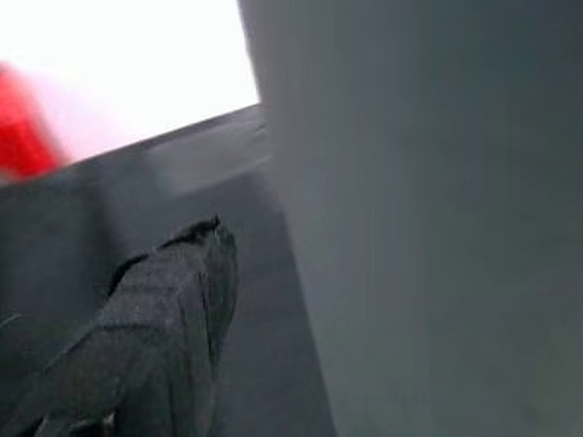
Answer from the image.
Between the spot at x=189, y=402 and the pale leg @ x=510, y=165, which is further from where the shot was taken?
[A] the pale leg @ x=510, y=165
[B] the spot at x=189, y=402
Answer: [B] the spot at x=189, y=402
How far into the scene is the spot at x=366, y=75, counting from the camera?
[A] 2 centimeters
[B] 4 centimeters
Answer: [B] 4 centimeters
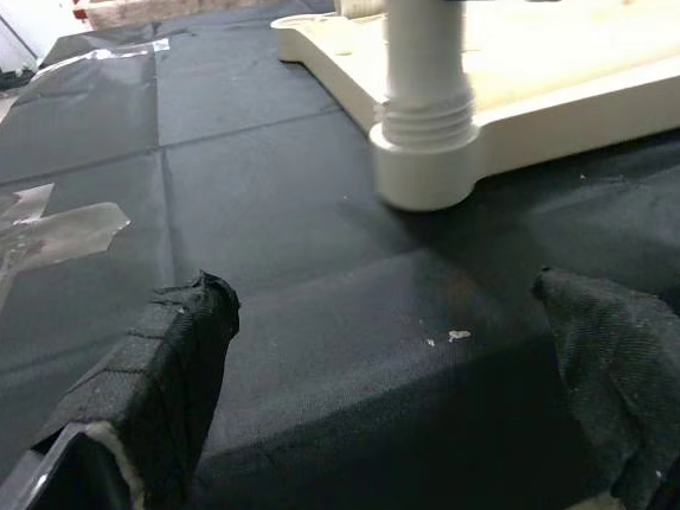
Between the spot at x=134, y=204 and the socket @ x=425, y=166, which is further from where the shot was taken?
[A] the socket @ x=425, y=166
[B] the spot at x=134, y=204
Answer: [B] the spot at x=134, y=204
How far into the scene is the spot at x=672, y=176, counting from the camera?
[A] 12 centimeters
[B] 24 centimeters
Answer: [B] 24 centimeters
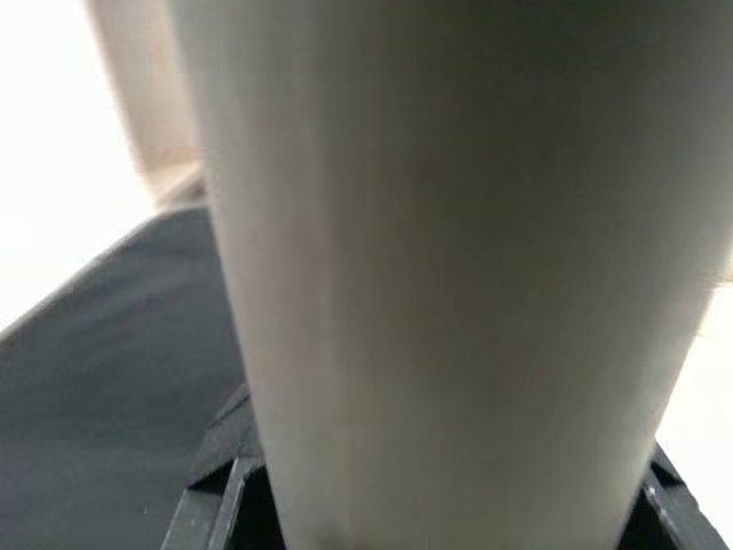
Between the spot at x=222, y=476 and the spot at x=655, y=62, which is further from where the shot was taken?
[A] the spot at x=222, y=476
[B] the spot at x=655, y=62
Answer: [A] the spot at x=222, y=476
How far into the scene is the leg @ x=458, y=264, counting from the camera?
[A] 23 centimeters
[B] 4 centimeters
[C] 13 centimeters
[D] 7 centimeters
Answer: [B] 4 centimeters
